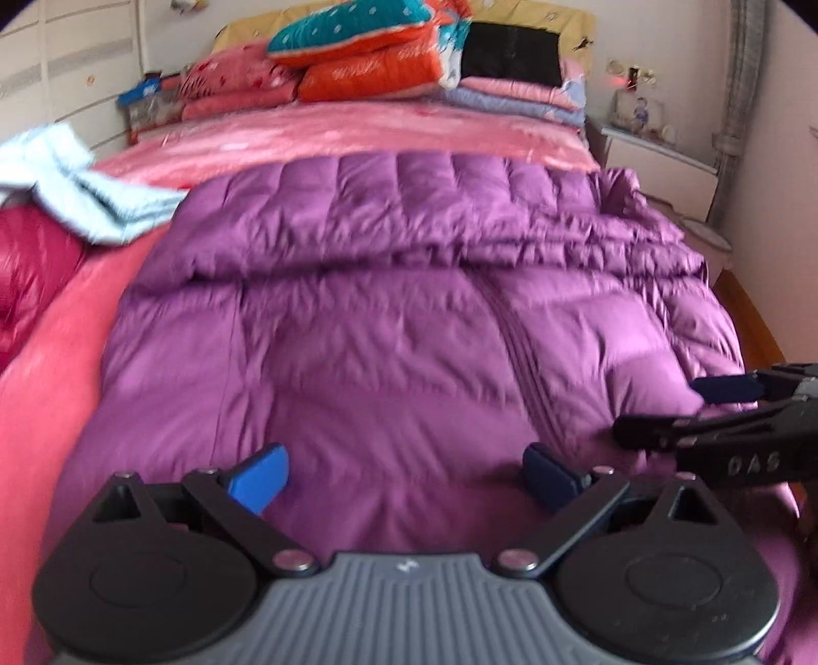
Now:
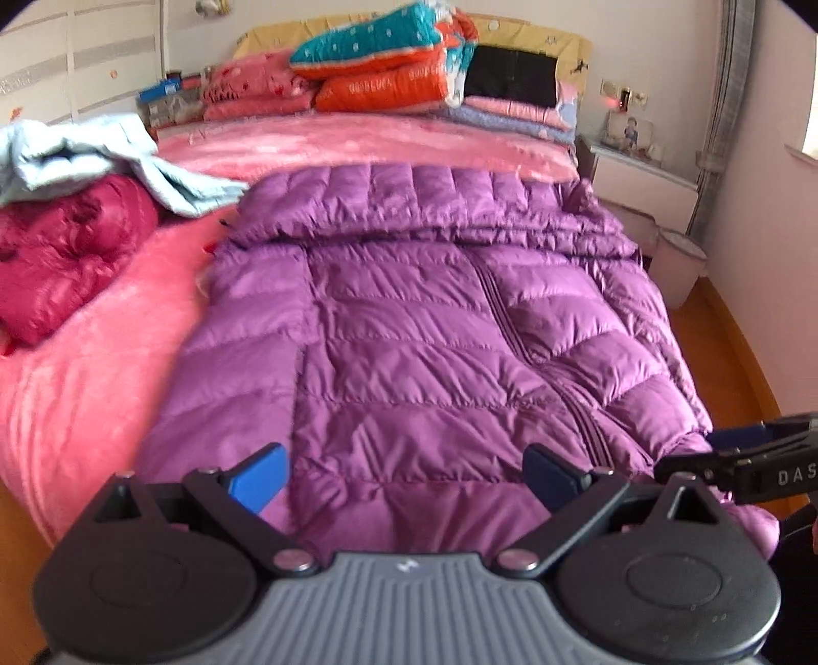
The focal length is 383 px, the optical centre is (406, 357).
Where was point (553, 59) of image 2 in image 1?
[556, 35]
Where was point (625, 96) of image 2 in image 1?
[633, 74]
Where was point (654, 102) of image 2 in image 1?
[664, 80]
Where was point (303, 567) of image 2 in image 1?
on the gripper
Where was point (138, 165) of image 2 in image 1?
[37, 192]
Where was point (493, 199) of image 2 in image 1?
[510, 200]
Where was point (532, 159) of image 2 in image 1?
[543, 143]
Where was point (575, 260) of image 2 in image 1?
[629, 281]
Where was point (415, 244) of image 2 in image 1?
[400, 273]
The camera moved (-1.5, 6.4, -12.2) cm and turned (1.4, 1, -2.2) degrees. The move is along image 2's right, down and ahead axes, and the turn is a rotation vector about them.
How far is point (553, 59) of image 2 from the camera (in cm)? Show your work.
Same point in image 1: (556, 35)
Lens distortion: too large to triangulate
Estimated depth: about 113.7 cm
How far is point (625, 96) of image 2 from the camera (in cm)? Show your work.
Same point in image 1: (633, 74)
Lens distortion: too large to triangulate
Estimated depth: about 126.4 cm
